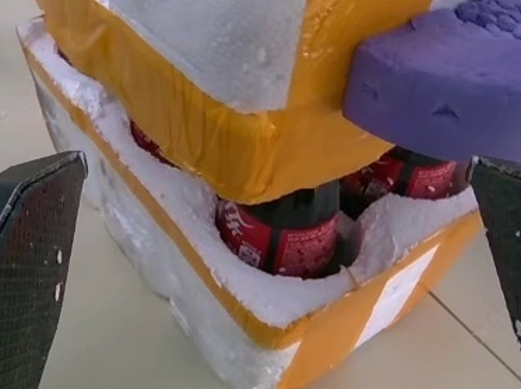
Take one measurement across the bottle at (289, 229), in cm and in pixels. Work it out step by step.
Real size ≈ 5.0 cm
Edge pixels: (218, 229), (337, 229)
Apparent size = 337 − 218 = 119 px
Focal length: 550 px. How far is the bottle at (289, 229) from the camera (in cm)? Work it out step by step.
Distance from the camera = focal length × real size / apparent size = 550 × 5.0 / 119 = 23.1 cm
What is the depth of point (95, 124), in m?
0.271
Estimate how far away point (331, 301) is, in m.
0.217
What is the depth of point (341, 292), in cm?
22.0
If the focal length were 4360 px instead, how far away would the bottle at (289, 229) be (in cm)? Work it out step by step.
Distance from the camera = focal length × real size / apparent size = 4360 × 5.0 / 119 = 183.2 cm
